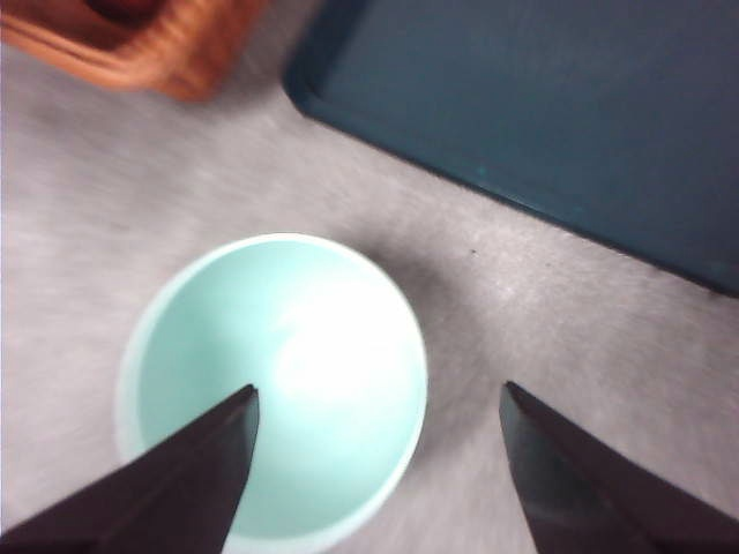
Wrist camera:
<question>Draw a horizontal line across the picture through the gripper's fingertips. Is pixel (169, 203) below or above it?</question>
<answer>Above.</answer>
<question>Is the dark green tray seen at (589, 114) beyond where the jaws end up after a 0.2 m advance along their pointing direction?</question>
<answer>No.</answer>
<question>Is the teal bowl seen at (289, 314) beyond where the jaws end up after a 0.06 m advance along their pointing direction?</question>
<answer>Yes.</answer>
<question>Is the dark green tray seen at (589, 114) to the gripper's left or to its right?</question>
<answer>right</answer>
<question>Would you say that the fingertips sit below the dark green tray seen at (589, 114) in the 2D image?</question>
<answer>Yes.</answer>
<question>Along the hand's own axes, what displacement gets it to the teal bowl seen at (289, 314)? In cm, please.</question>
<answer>4 left, 4 down, 13 forward</answer>
